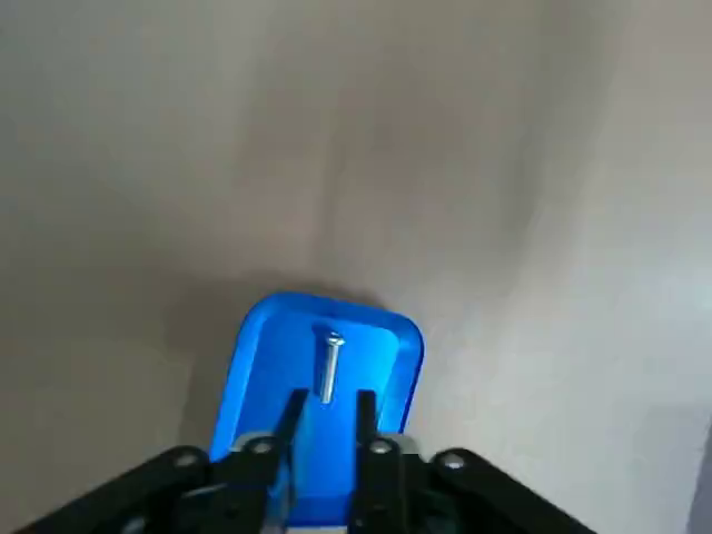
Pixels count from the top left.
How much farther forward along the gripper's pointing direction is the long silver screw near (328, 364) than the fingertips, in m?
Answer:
0.030 meters.
